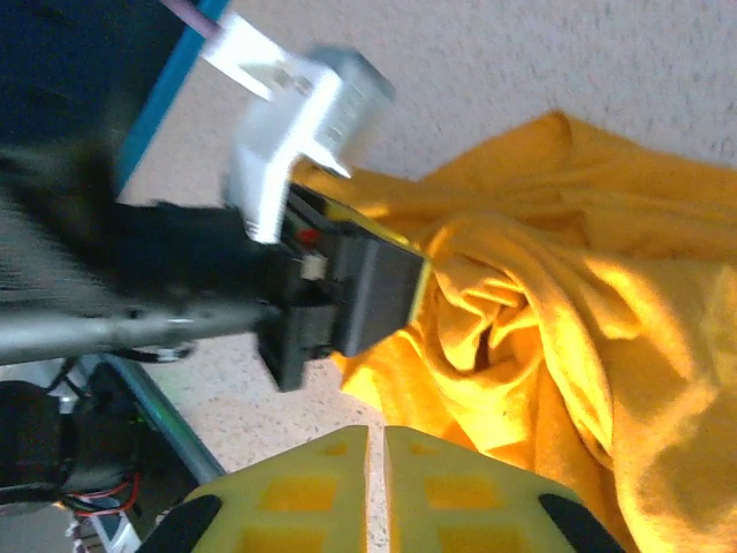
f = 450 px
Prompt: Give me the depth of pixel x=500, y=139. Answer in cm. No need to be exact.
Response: 31 centimetres

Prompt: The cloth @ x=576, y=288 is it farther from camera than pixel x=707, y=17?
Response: Nope

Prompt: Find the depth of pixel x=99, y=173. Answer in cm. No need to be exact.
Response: 11 centimetres

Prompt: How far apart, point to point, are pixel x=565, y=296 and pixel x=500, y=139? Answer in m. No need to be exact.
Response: 0.17 metres

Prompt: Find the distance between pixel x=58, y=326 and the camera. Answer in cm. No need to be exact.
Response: 14 centimetres

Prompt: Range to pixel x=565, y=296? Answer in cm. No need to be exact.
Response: 18 centimetres

